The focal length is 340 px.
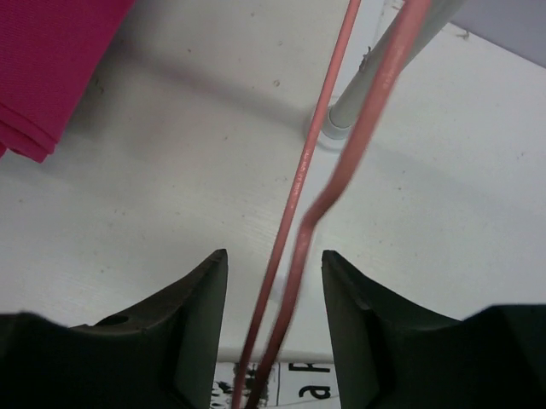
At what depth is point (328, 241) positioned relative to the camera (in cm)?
35.4

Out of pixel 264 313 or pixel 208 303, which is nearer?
pixel 208 303

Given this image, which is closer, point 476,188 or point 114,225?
point 114,225

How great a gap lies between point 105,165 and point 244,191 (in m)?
0.140

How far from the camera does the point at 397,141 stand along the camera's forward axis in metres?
0.377

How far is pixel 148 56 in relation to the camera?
348 mm

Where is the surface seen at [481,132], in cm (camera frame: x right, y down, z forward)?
(24.2, -8.8, 39.4)

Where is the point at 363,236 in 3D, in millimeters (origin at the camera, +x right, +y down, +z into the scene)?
(93, 32, 360)

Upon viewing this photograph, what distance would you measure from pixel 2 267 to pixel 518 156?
1.851 feet

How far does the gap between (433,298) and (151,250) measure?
30.2 cm

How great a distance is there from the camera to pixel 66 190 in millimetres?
323

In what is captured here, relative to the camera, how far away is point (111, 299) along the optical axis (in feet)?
1.045

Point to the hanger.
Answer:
[374,85]

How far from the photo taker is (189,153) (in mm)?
343

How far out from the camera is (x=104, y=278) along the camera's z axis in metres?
0.320

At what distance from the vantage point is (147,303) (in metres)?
0.088

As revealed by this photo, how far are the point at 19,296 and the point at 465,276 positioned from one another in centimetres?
45.5

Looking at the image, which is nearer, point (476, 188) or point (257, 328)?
point (257, 328)
